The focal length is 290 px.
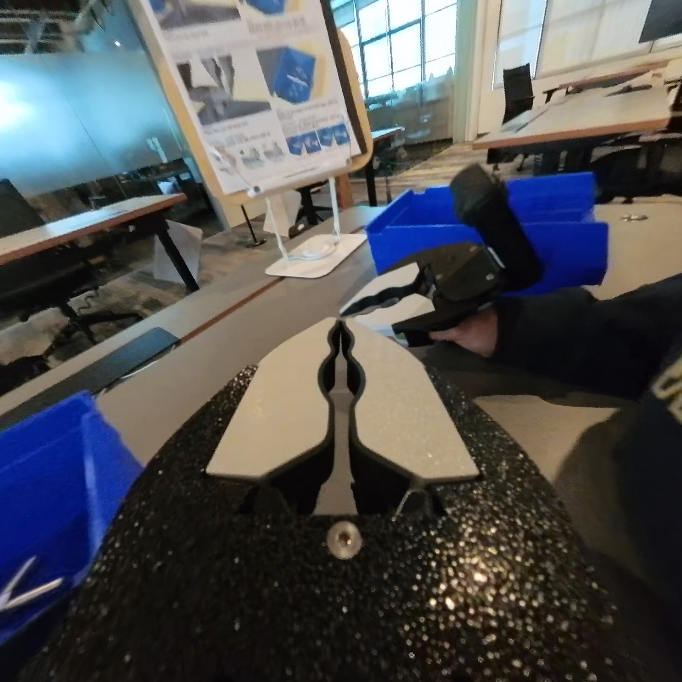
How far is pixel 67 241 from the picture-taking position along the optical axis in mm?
1235

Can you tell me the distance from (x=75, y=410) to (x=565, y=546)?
1.058 feet

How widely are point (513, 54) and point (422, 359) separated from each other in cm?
691.8

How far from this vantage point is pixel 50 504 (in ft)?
0.815

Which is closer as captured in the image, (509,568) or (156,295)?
(509,568)

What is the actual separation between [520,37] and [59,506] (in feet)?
23.623

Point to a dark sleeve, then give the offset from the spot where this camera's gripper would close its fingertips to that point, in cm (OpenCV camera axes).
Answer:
(561,339), offset (19.6, 0.8, 11.0)

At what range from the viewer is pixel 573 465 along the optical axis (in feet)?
0.717

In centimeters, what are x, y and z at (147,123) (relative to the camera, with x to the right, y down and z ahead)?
(-214.7, -241.1, 317.0)

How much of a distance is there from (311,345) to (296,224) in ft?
9.868

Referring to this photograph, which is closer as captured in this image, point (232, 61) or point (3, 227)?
point (232, 61)

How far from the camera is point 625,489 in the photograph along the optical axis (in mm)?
199

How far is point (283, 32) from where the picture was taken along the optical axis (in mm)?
489

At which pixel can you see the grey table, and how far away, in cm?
(228, 354), 42.6 cm

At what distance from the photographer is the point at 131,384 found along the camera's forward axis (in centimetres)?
41.3

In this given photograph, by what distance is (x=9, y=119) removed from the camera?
8.007 feet

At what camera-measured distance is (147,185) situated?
3.299 metres

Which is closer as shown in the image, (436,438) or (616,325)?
(436,438)

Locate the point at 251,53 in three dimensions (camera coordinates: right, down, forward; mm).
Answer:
(-150, -484, 481)
